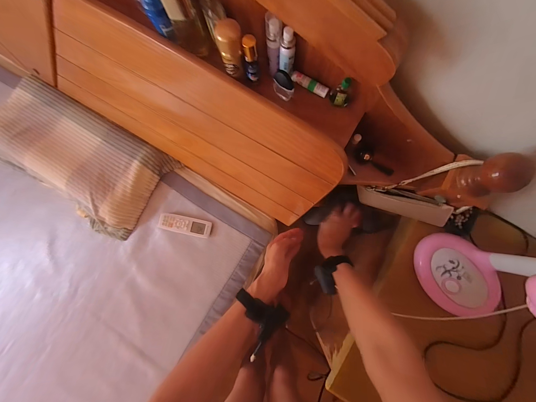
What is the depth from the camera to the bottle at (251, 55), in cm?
33.8
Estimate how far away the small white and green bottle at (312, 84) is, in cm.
37.1
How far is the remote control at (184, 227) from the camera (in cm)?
70.6
